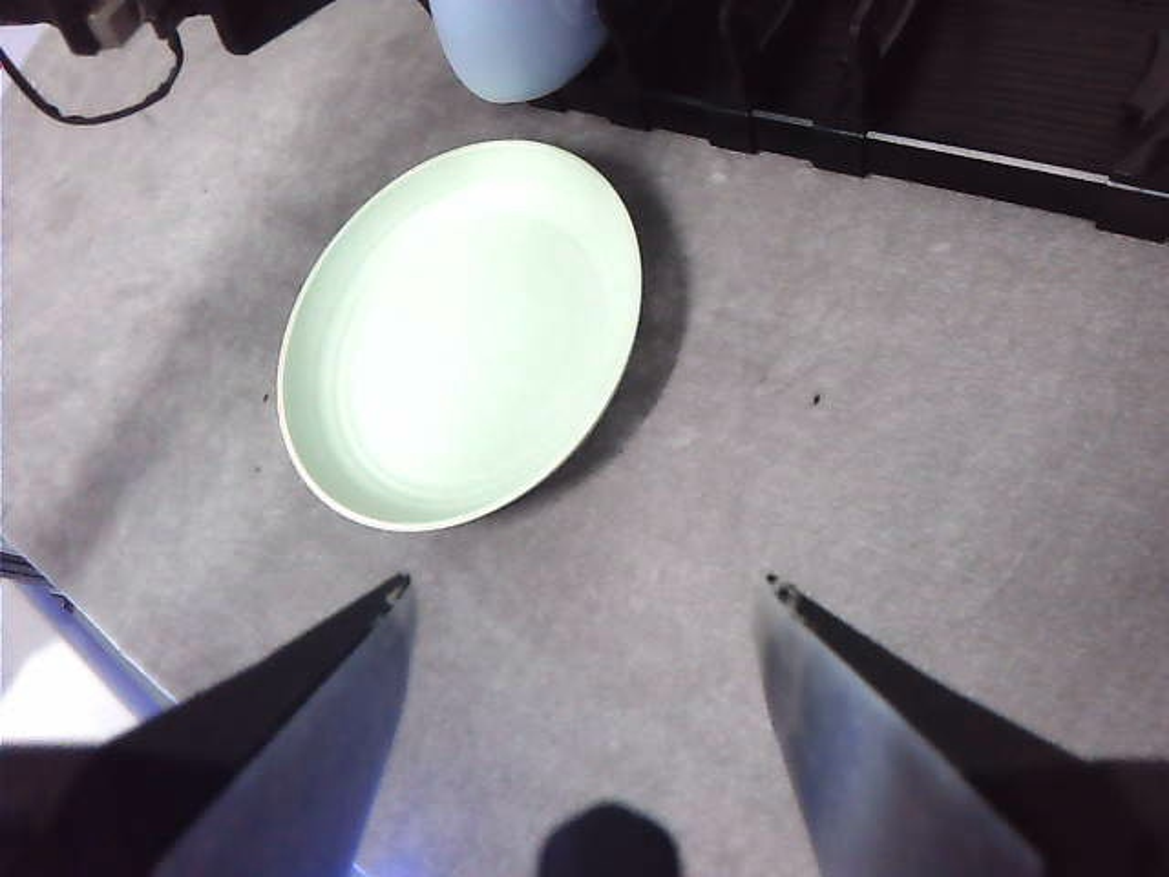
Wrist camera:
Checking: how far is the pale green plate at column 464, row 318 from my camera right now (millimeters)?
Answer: The distance between the lens and the pale green plate at column 464, row 318 is 415 millimeters.
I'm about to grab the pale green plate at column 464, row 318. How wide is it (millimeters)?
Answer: The real width of the pale green plate at column 464, row 318 is roughly 196 millimeters.
